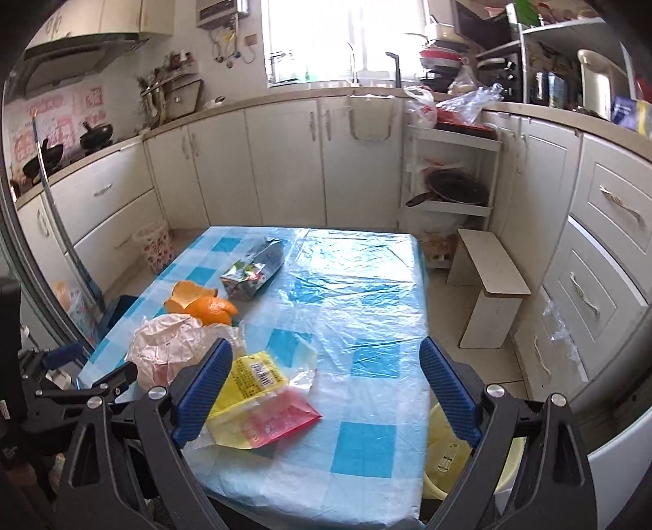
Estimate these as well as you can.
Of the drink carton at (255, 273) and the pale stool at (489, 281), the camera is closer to the drink carton.
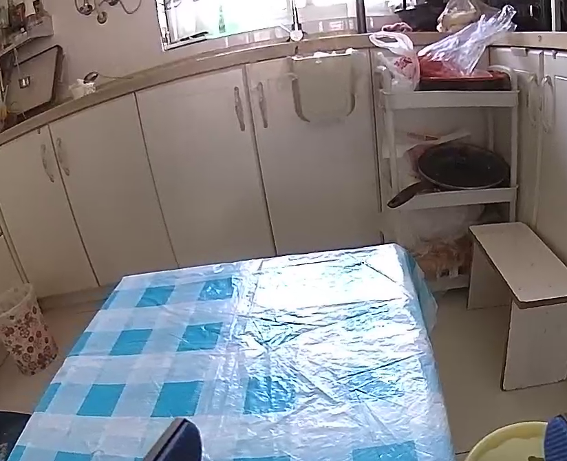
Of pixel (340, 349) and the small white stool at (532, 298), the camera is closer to pixel (340, 349).
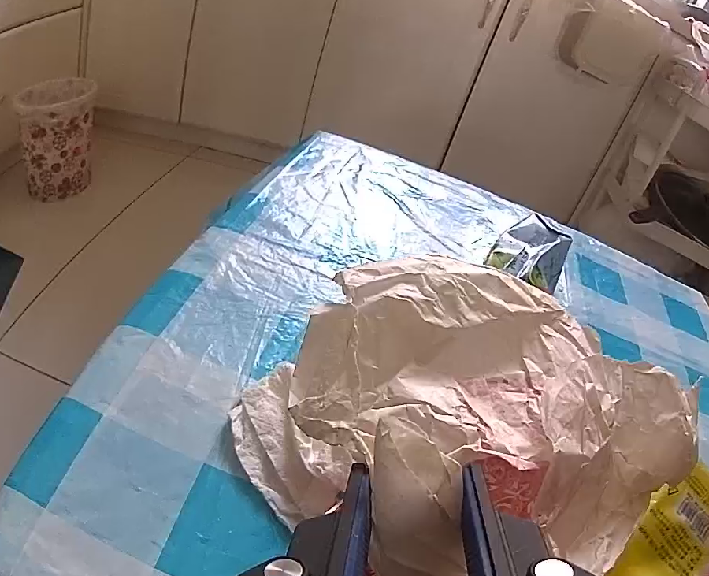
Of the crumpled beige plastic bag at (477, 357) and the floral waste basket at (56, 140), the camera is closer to the crumpled beige plastic bag.
